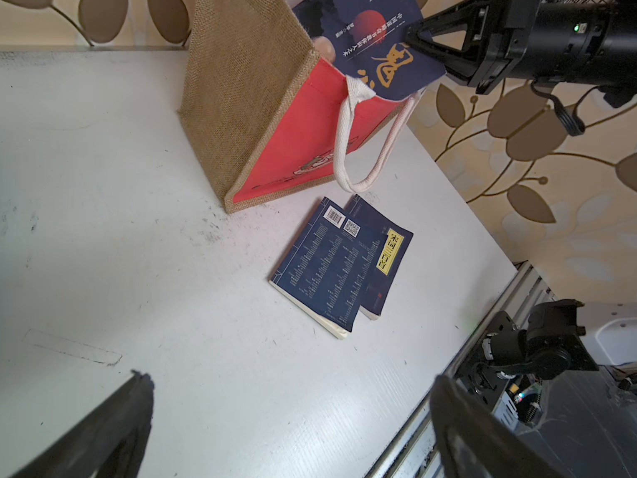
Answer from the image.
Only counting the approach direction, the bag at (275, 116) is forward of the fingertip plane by 25.2 centimeters.
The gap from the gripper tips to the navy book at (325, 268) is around 33.1 centimeters.
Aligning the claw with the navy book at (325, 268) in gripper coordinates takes 5.0 centimeters to the right and 14.9 centimeters down.
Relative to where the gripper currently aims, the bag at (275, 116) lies 1.8 centimeters to the left and 5.6 centimeters up.
